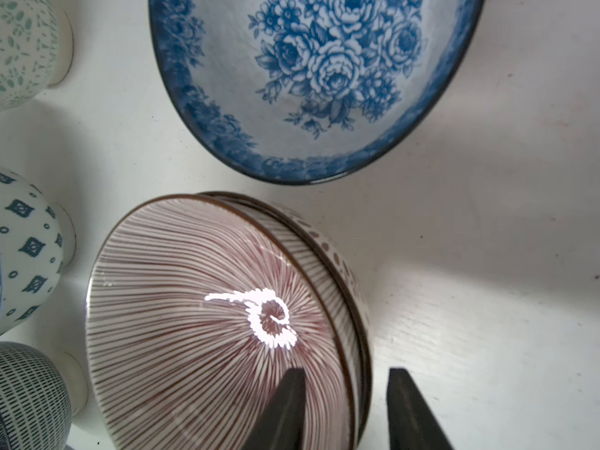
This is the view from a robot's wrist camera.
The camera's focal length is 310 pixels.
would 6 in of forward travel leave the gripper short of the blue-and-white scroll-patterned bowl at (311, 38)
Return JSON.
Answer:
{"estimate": false}
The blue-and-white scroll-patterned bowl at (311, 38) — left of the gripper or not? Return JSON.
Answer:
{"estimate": true}
